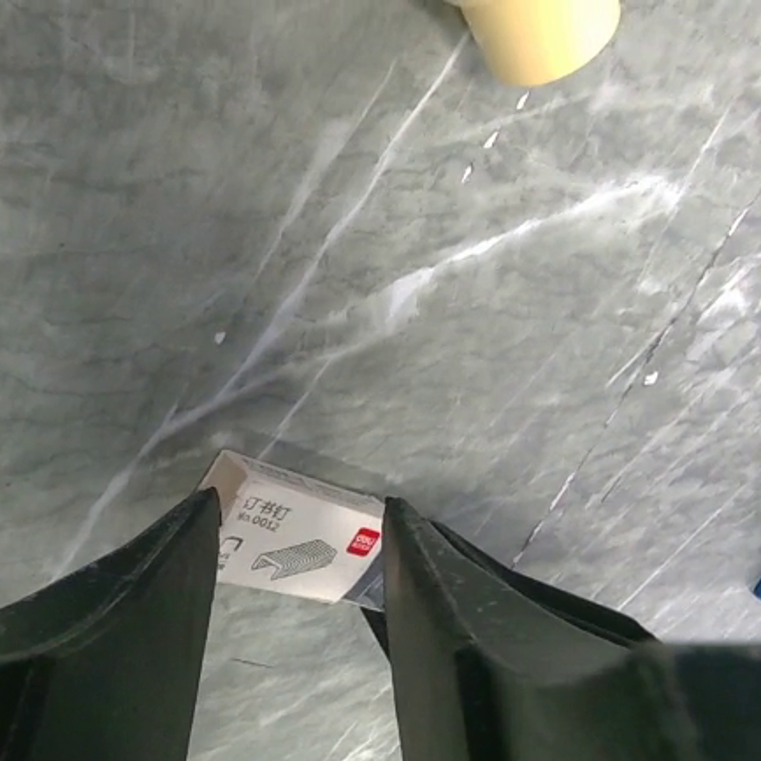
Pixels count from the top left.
The Euclidean distance from the gripper fingertips to the small white box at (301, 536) is 32 mm.
